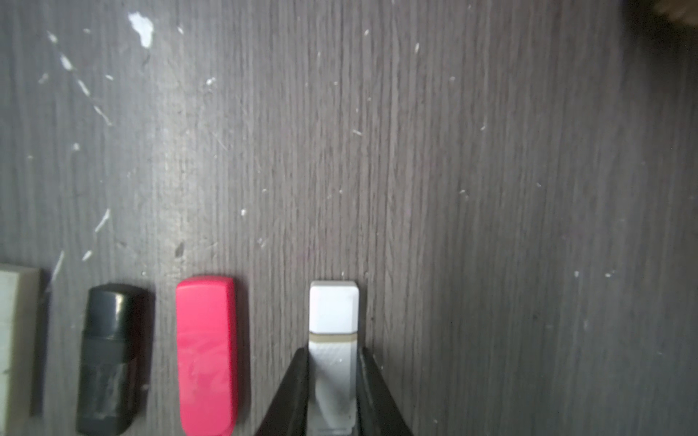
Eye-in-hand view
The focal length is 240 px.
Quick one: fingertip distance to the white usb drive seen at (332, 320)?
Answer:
About 0.019 m.
